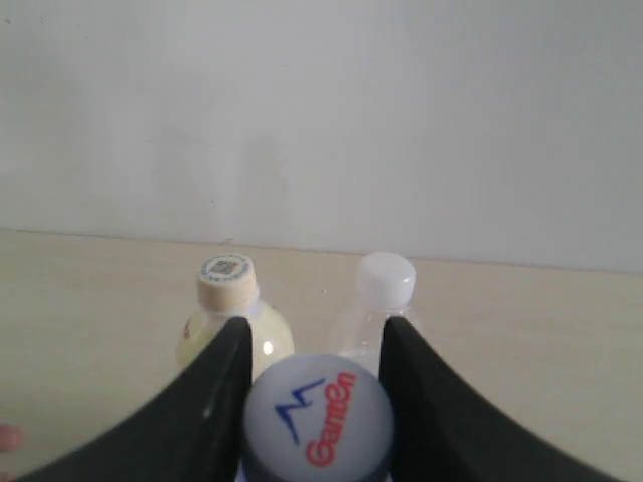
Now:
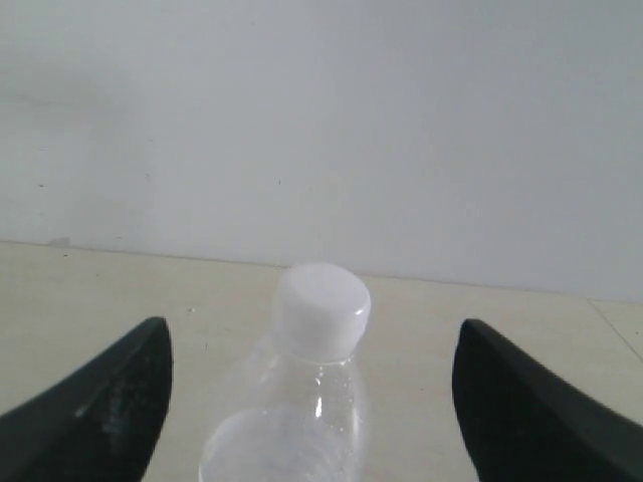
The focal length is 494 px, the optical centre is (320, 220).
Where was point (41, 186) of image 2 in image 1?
[213, 201]
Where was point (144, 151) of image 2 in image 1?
[281, 170]
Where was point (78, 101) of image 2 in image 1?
[234, 138]
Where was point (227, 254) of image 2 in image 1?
[350, 246]
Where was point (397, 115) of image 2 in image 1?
[486, 121]
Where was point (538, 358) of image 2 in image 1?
[638, 333]
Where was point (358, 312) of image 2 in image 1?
[405, 280]
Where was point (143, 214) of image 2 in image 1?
[284, 218]
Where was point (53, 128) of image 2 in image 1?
[218, 159]
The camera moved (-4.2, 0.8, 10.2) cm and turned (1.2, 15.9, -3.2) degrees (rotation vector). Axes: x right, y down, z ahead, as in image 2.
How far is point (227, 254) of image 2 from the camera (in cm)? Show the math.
In image 1: (350, 246)
Lens distortion: small
Corrected for the turn = (350, 246) rotated by (-1.2, -15.9, 3.2) degrees = (209, 255)
Parallax in x = 209 - 227 = -18 px
Pixels from centre = 209 - 320 = -111 px
Depth = (focal length * move right - pixels from centre * move ahead) / parallax = (494 * (-4.2) - (-111) * 10.2) / (-18) = (-2074.8 - (-1132.2)) / (-18) = -942.6 / (-18) = 52.4 cm
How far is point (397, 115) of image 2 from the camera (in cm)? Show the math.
In image 1: (486, 121)
Lens distortion: small
Corrected for the turn = (486, 121) rotated by (-1.2, -15.9, 3.2) degrees = (347, 142)
Parallax in x = 347 - 397 = -50 px
Pixels from centre = 347 - 320 = 27 px
Depth = (focal length * move right - pixels from centre * move ahead) / parallax = (494 * (-4.2) - 27 * 10.2) / (-50) = (-2074.8 - 275.4) / (-50) = -2350.2 / (-50) = 47.0 cm
